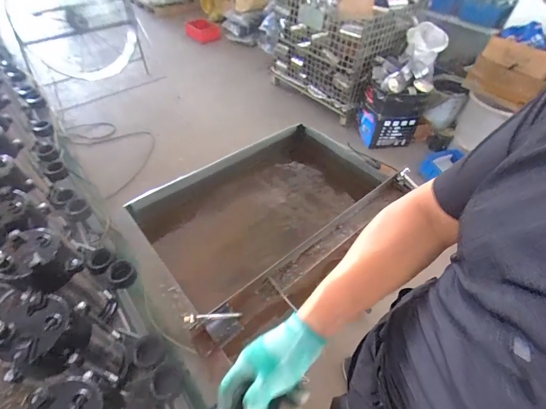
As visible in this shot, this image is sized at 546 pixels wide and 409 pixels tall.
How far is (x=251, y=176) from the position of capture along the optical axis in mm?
1033

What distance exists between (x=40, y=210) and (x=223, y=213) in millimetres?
484

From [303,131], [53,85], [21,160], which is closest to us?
[21,160]

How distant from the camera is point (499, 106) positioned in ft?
5.420

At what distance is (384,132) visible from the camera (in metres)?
1.989

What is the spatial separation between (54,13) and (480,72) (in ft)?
8.618

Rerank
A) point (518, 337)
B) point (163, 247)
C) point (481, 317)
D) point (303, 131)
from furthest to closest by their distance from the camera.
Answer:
1. point (303, 131)
2. point (163, 247)
3. point (481, 317)
4. point (518, 337)

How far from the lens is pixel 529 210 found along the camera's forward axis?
0.696 feet

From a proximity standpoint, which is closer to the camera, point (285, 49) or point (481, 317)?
point (481, 317)

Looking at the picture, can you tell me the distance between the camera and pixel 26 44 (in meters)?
1.827

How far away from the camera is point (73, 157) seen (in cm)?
203.3

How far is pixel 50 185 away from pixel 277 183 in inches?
25.51

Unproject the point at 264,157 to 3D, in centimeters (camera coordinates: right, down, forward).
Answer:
(-3.2, -16.8, 104.5)

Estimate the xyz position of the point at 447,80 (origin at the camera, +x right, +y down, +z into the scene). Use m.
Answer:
(1.316, -0.938, 2.187)

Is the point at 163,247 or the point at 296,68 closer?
the point at 163,247

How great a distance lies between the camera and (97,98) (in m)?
2.354

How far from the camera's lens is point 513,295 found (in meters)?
0.202

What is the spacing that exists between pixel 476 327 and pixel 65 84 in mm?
2881

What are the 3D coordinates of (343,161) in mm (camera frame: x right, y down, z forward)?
(241, -145, 988)

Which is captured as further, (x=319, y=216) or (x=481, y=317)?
(x=319, y=216)

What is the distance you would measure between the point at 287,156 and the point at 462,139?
1.495 metres

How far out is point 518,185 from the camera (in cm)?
23.0

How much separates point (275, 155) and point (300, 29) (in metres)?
1.461
